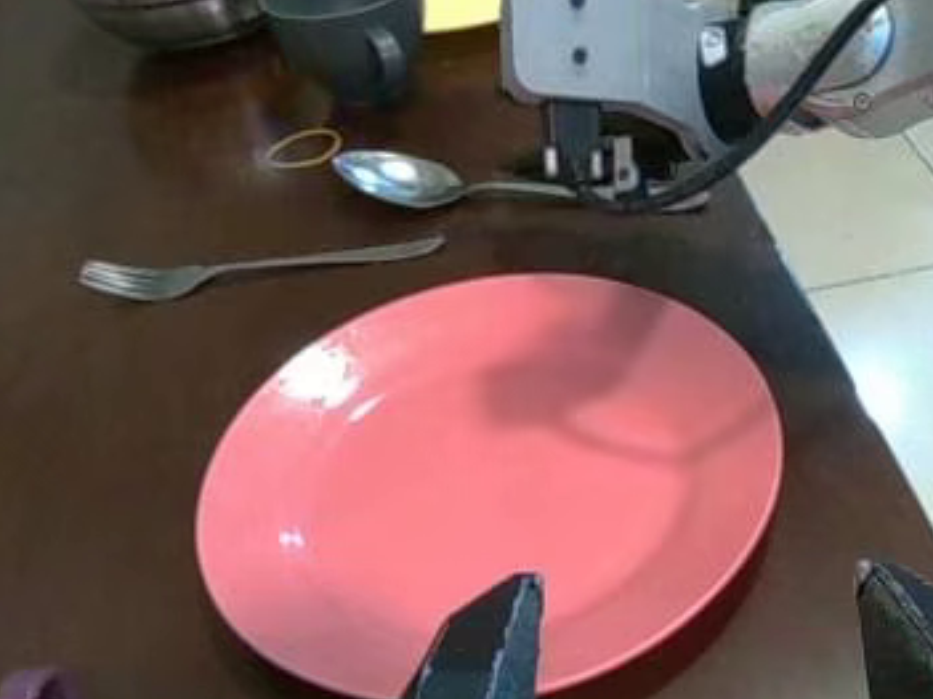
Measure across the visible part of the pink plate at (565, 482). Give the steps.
Actual size ~ 20.6 cm
Edge pixels: (200, 501), (779, 471)
Size in pixels = sqrt((779 - 200)**2 + (501 - 471)**2) = 580 px
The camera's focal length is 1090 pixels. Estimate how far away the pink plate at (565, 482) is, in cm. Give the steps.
Depth = focal length * actual size / size in pixels = 1090 * 20.6 / 580 = 38.7 cm
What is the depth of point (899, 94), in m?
0.384
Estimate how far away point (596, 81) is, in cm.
38.8
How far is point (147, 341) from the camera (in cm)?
48.6
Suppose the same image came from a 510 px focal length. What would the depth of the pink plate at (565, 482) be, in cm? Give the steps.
Depth = focal length * actual size / size in pixels = 510 * 20.6 / 580 = 18.1 cm
